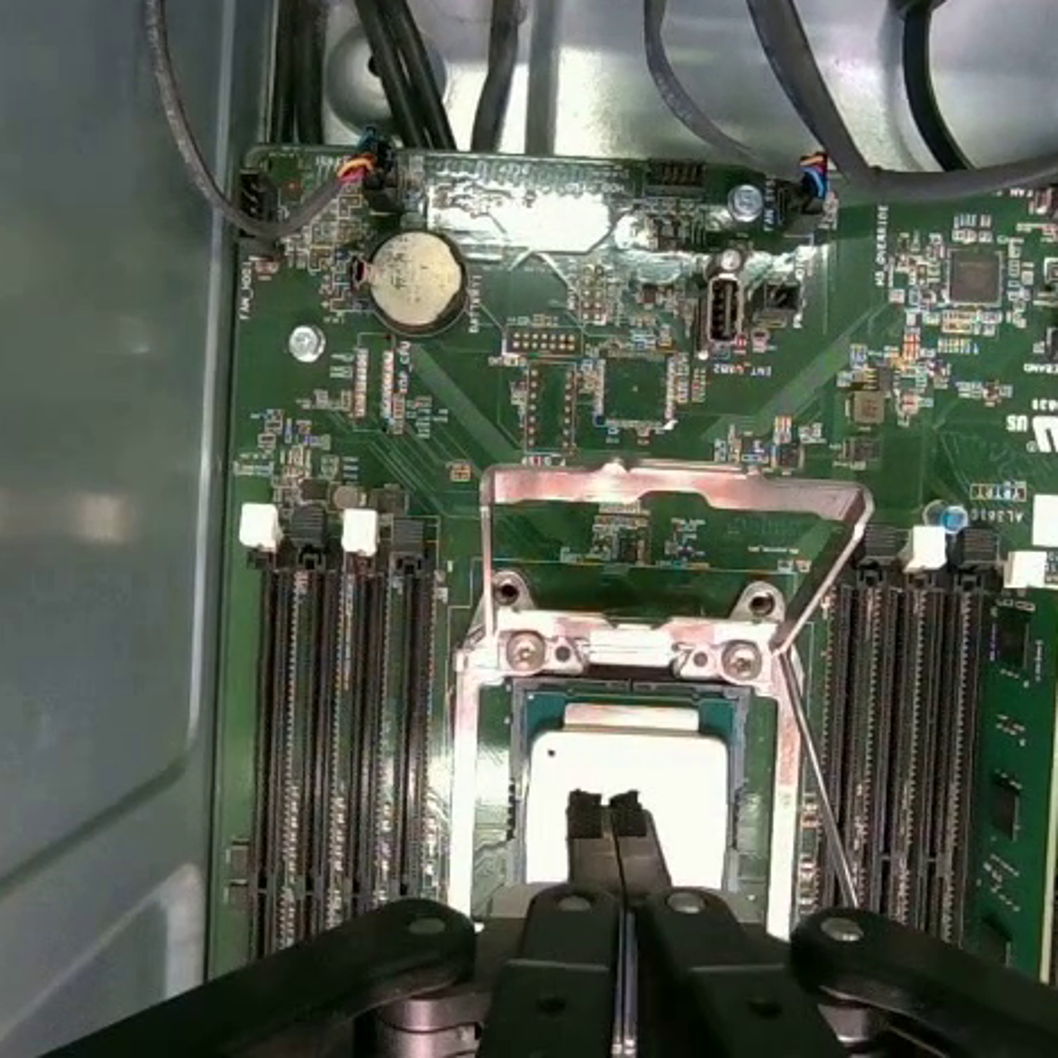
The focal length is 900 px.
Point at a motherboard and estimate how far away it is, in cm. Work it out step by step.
Position in the image: (643, 469)
Edges: (743, 908), (800, 184)
Span in pixels = sqrt((800 - 743)^2 + (908 - 184)^2) = 726 px
Real span ≈ 15.7 cm
Distance from the camera = focal length * real span / span in pixels = 900 * 15.7 / 726 = 19.5 cm
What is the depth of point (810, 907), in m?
0.200
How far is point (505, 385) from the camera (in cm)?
19.9
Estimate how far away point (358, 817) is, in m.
0.198
